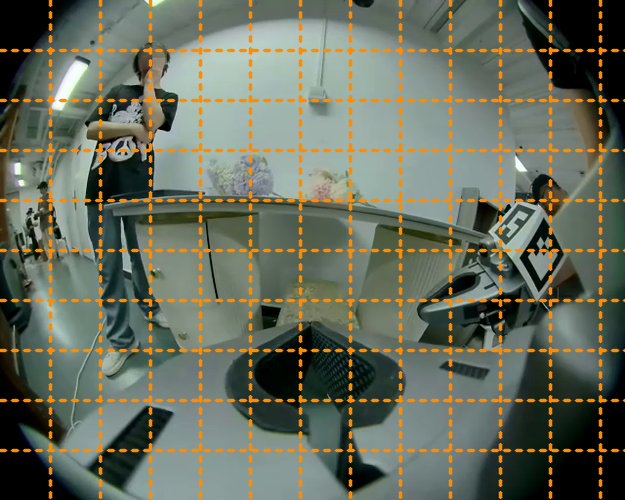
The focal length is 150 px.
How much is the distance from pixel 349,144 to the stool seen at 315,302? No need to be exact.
75 centimetres.
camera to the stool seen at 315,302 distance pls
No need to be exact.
50 centimetres.
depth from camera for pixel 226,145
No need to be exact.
63 centimetres.
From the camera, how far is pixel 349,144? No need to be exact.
64 centimetres.
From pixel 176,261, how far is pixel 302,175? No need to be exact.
63 centimetres.
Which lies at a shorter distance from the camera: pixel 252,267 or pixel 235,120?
Pixel 252,267.
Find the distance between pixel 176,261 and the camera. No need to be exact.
26 centimetres.
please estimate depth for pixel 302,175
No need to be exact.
68 centimetres.
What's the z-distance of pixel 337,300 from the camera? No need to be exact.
52 centimetres.
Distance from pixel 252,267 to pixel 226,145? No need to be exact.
69 centimetres.
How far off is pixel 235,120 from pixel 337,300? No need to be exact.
102 centimetres.
